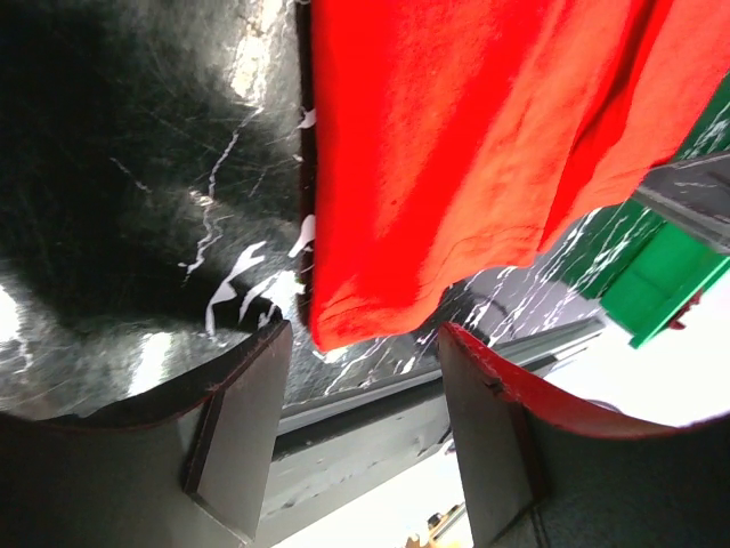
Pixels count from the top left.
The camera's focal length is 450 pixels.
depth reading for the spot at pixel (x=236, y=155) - 9.9 cm
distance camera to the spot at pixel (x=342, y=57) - 9.4 cm
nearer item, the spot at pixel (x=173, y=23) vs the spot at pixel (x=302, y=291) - The spot at pixel (x=173, y=23)
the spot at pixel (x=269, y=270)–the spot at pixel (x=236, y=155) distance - 3.9 cm
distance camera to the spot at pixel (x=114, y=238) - 9.3 cm
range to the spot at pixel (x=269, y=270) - 12.9 cm
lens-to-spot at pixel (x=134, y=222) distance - 9.3 cm
